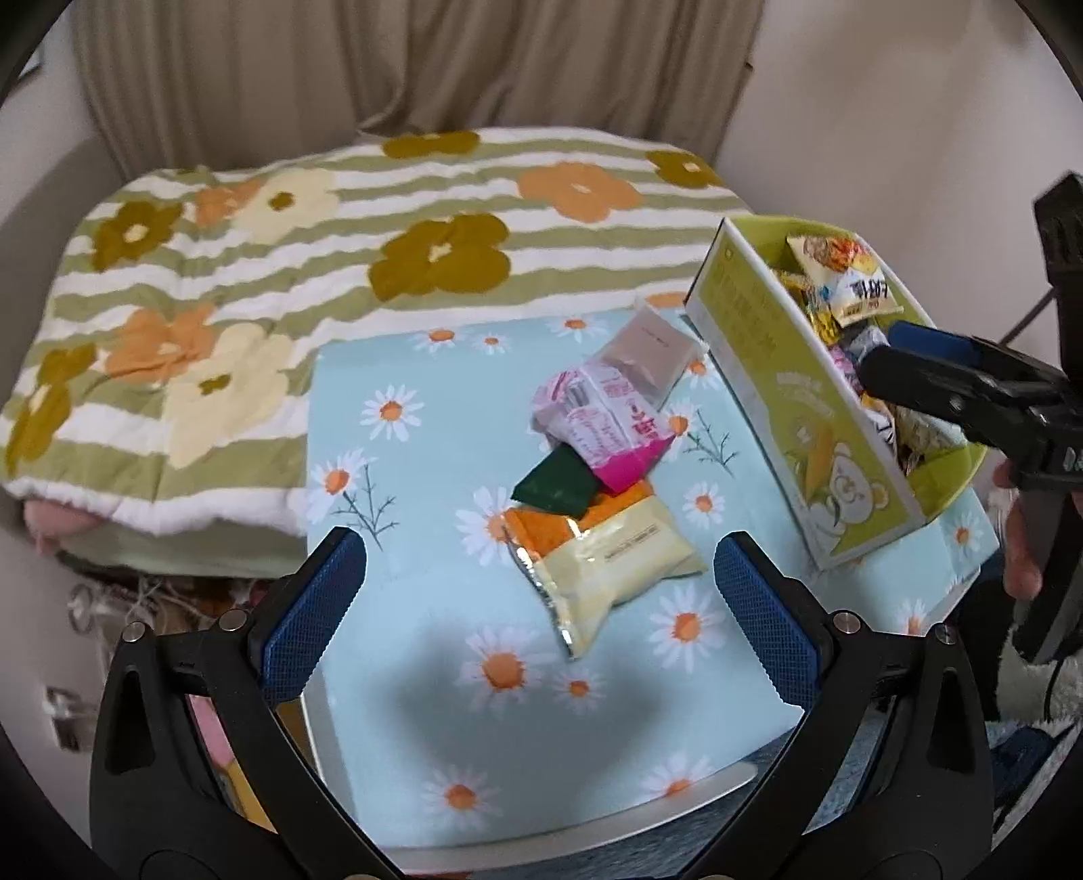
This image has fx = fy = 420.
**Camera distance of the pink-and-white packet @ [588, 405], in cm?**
Approx. 29.1 cm

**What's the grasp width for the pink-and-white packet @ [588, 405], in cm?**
Approx. 9.5 cm

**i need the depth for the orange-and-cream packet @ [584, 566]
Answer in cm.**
Approx. 23.4 cm

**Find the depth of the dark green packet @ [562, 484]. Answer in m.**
Approx. 0.262 m

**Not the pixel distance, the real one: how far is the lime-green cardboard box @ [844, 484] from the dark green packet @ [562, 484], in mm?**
Approx. 213 mm

